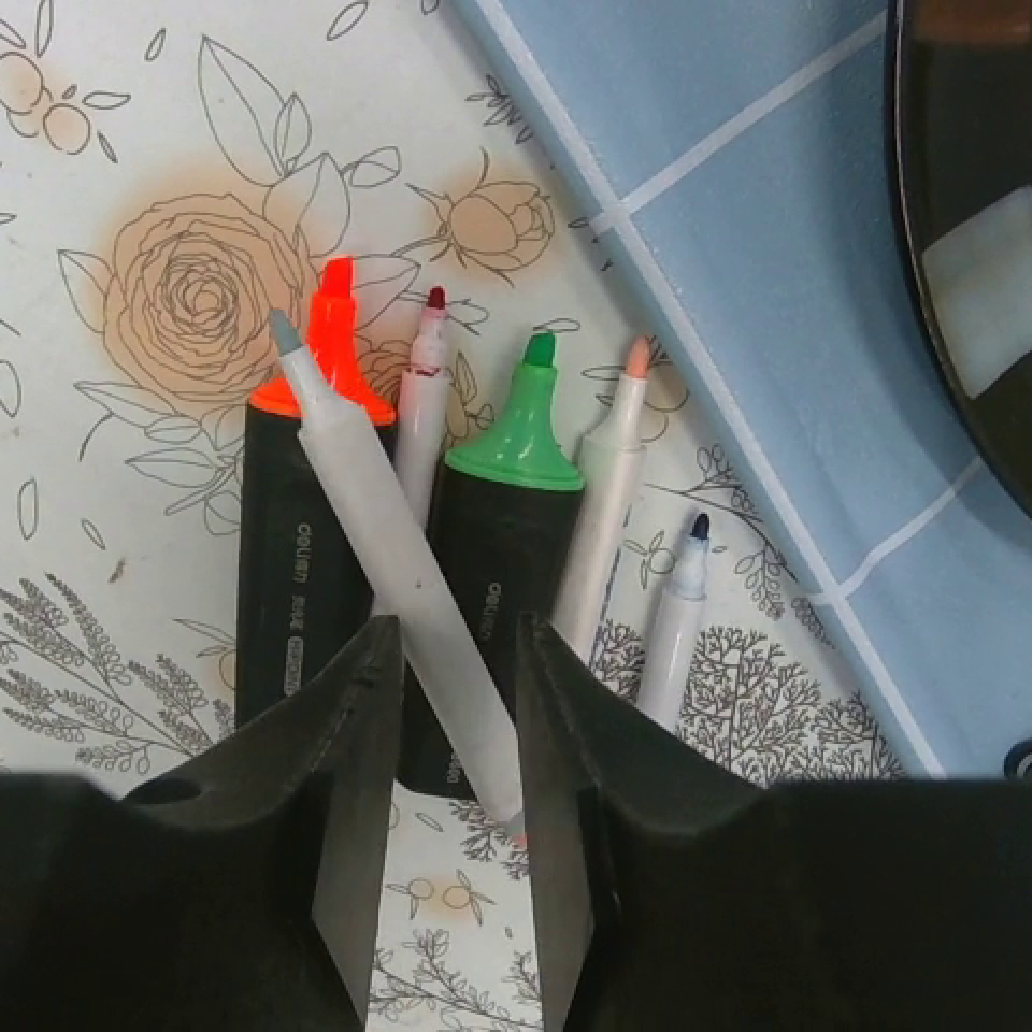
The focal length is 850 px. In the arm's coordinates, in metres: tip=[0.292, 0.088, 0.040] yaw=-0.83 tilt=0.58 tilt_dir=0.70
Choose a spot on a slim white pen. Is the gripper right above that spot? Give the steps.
Slim white pen: at (338, 435)
Where the gripper would land: (456, 620)
Gap right in the picture ~ -0.020 m
Gap up in the picture ~ 0.035 m
Picture right, in the arm's axes = (cos(yaw), sin(yaw)) = (cos(-0.83), sin(-0.83)) = (0.675, -0.738)
Picture up, in the arm's axes = (-sin(yaw), cos(yaw)) = (0.738, 0.675)
Move = gap right * picture right + gap up * picture up = -0.020 * (0.675, -0.738) + 0.035 * (0.738, 0.675) = (0.012, 0.038) m
Goal = tip + move = (0.292, 0.088) + (0.012, 0.038) = (0.304, 0.126) m
Distance to move = sqrt(0.012**2 + 0.038**2) = 0.040 m
Lined up (within 0.02 m)? 0.040 >= 0.02, so no
